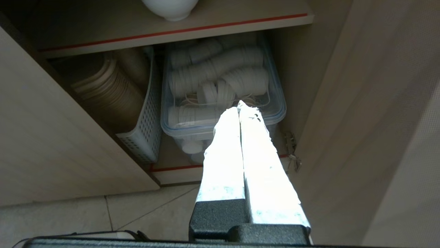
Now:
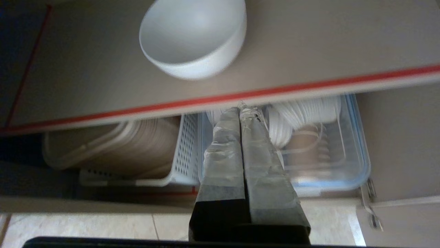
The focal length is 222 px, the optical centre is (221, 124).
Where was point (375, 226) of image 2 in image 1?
[296, 169]
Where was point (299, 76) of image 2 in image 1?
[233, 20]
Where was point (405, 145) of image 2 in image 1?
[302, 81]
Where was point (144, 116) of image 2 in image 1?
[128, 44]
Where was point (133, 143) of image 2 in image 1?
[106, 95]
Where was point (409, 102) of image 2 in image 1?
[299, 51]
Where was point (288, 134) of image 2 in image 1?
[232, 96]
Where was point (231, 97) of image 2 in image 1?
[191, 31]
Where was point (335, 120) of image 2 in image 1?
[266, 91]
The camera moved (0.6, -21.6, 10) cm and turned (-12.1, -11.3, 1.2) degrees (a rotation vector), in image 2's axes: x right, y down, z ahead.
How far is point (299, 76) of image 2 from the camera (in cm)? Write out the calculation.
In image 1: (233, 20)
Lens distortion: small
Without the rotation = (233, 20) rotated by (12.1, 11.3, -1.2) degrees = (280, -50)
Shift in y = -50 - 76 = -126 px
Pixels from centre = -50 - 124 = -174 px
Depth = (focal length * move down - pixels from centre * move ahead) / shift = (222 * (-21.6) - (-174) * 10) / (-126) = (-4795.2 - (-1740)) / (-126) = -3055.2 / (-126) = 24.2 cm
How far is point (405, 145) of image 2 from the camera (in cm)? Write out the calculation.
In image 1: (302, 81)
Lens distortion: small
Without the rotation = (302, 81) rotated by (12.1, 11.3, -1.2) degrees = (363, 19)
Shift in y = 19 - 145 = -126 px
Pixels from centre = 19 - 124 = -105 px
Depth = (focal length * move down - pixels from centre * move ahead) / shift = (222 * (-21.6) - (-105) * 10) / (-126) = (-4795.2 - (-1050)) / (-126) = -3745.2 / (-126) = 29.7 cm
